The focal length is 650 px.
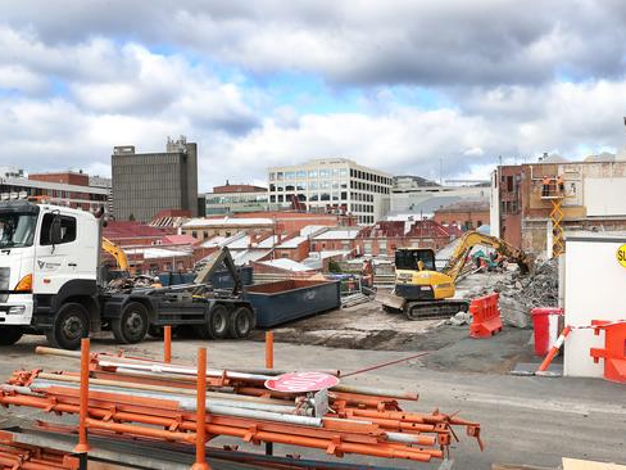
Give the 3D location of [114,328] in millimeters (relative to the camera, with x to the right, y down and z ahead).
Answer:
(-4938, 2323, 16461)

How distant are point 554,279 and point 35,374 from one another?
2209 cm

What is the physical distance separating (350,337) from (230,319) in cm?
361

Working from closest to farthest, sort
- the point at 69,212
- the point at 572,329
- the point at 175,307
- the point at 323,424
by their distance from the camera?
the point at 323,424 < the point at 572,329 < the point at 69,212 < the point at 175,307

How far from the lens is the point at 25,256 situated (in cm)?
1411

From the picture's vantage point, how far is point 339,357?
1543 cm

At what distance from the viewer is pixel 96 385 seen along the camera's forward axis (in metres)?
6.51

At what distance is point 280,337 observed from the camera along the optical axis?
19.5m

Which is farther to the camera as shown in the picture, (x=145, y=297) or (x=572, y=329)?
(x=145, y=297)

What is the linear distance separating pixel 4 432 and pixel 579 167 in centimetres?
5509

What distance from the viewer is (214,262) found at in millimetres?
20458

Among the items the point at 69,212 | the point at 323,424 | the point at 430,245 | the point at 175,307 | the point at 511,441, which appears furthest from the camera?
the point at 430,245

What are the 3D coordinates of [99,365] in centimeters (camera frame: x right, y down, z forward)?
(-232, 142, 718)

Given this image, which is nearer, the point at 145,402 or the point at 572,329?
the point at 145,402

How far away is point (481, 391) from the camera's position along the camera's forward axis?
445 inches

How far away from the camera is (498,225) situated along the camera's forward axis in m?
73.1

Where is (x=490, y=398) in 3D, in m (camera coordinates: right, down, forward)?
(2.95, 2.72, 10.68)

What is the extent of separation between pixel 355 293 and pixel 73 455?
2605 cm

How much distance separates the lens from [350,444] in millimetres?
5148

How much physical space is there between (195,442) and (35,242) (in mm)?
10207

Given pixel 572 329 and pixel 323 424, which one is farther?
pixel 572 329

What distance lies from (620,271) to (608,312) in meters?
0.85

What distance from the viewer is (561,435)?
27.9 feet
